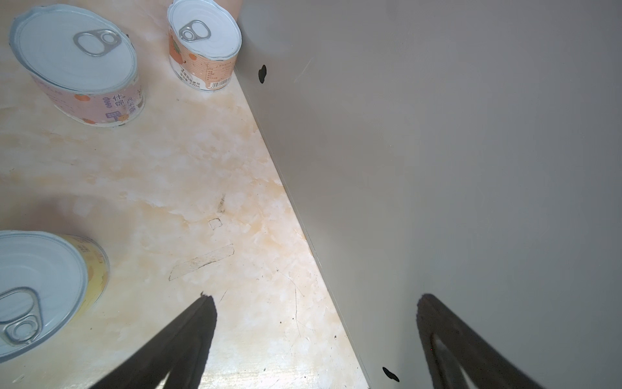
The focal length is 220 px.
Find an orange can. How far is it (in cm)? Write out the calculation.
Position in the image: (204, 30)
Endpoints: (169, 45), (240, 45)
Span in the image = 240 − 169 = 71 px
Real span ≈ 7.7 cm
Distance = focal length × real span ÷ span in the image = 220 × 7.7 ÷ 71 = 23.9 cm
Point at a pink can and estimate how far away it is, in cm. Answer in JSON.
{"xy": [76, 53], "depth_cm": 17.9}
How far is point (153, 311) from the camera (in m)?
0.216
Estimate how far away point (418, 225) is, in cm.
17.0
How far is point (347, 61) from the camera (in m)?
0.169
